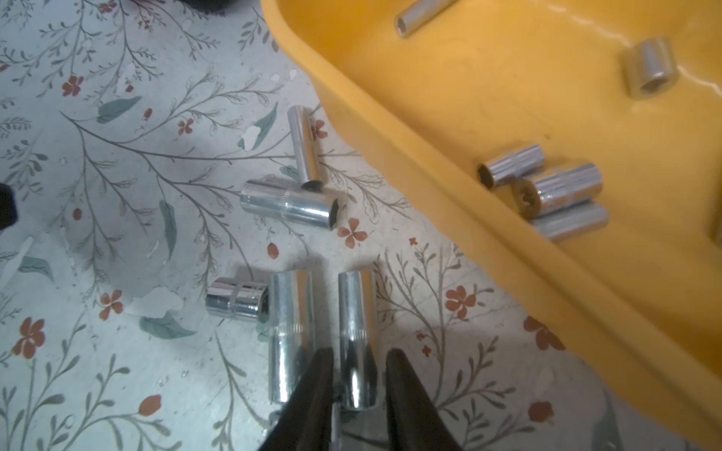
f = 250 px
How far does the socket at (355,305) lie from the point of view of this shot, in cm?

10.9 cm

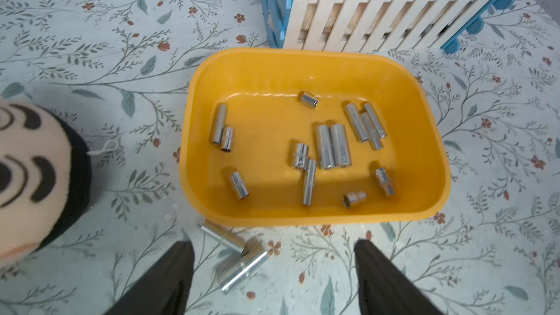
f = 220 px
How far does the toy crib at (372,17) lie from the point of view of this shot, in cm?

27.2 cm

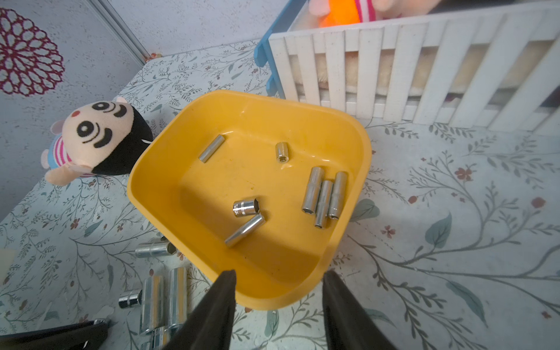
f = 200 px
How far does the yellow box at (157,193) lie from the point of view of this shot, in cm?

24.7 cm

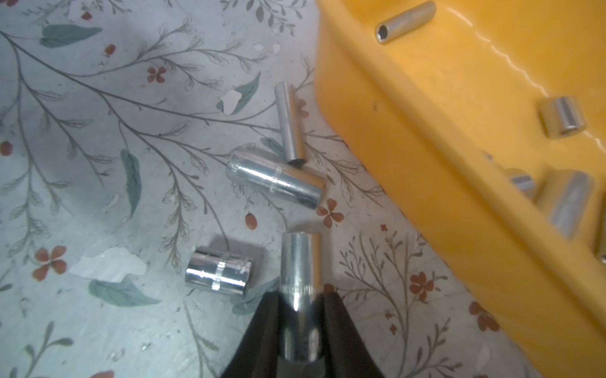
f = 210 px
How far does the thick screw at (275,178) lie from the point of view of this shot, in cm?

10.4 cm

